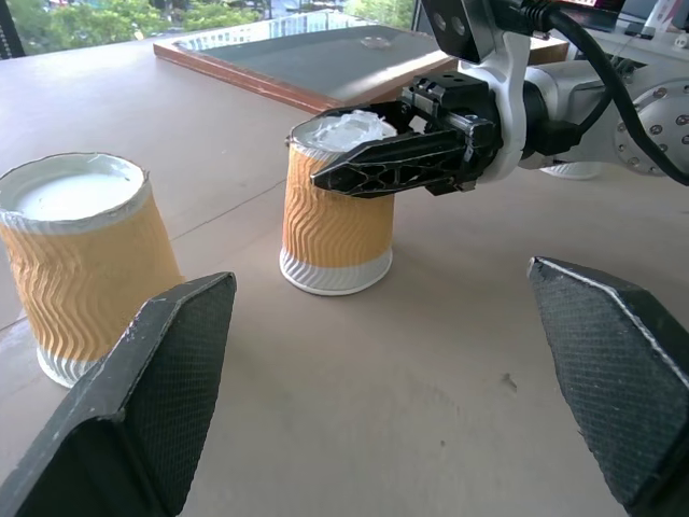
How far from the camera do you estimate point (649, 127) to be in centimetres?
23.8

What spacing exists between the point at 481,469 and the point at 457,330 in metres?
0.077

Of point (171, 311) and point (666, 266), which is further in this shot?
point (666, 266)

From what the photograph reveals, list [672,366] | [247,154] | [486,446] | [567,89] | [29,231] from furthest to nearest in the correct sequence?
[247,154] → [567,89] → [486,446] → [29,231] → [672,366]

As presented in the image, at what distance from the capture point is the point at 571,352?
0.084 meters

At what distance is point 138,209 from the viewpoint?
169 mm

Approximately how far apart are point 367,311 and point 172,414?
0.178m

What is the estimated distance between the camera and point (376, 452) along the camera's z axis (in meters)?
0.180

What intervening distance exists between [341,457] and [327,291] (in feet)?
0.317

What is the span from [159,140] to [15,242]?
0.253m

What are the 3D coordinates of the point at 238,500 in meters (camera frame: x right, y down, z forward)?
(-0.041, 0.091, 0.160)

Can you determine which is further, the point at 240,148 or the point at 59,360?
the point at 240,148

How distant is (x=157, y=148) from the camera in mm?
371

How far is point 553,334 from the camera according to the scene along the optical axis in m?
0.090

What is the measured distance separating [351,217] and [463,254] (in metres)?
0.098

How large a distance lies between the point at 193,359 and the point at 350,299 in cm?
17.4

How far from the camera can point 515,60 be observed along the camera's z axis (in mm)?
204

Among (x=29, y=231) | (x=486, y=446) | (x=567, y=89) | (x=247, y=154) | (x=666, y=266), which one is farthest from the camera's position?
(x=247, y=154)

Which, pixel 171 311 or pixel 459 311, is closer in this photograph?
pixel 171 311

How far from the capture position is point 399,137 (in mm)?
204

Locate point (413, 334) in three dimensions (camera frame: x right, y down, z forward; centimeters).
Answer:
(3.6, 4.1, 23.2)

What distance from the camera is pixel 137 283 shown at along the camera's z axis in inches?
7.09

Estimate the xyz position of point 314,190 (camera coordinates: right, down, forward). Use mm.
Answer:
(-17, -36, 221)
